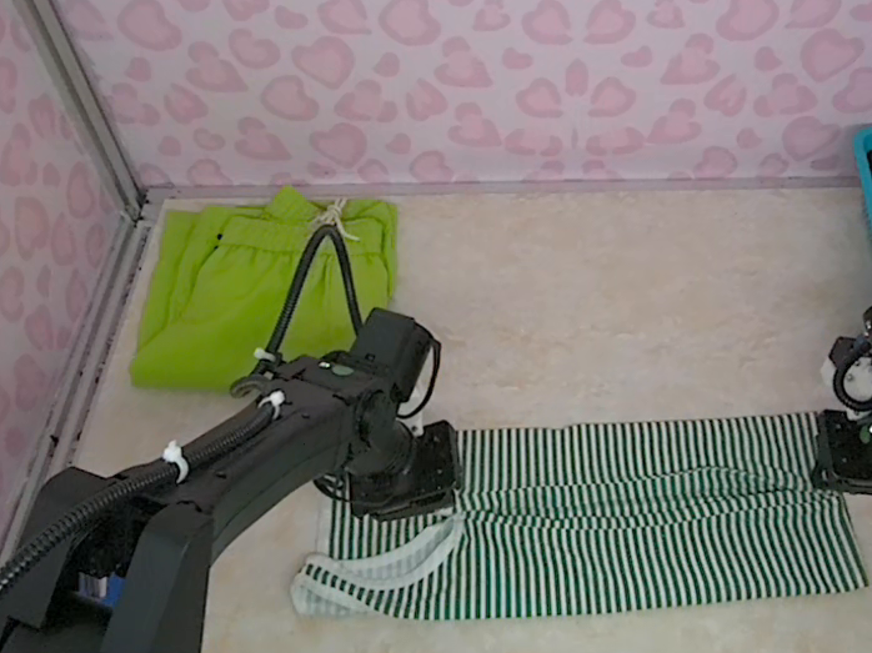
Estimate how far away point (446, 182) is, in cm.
126.4
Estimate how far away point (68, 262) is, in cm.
113.9
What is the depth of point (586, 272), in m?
1.15
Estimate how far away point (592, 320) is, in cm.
109.8
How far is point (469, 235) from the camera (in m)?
1.19
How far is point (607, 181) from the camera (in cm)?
126.1
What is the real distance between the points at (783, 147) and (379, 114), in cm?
52.8
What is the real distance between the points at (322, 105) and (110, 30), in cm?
25.2
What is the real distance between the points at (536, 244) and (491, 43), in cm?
25.3
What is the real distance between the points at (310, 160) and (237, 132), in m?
0.10
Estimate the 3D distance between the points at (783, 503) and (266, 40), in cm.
77.0
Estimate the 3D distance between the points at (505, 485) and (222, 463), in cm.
43.5
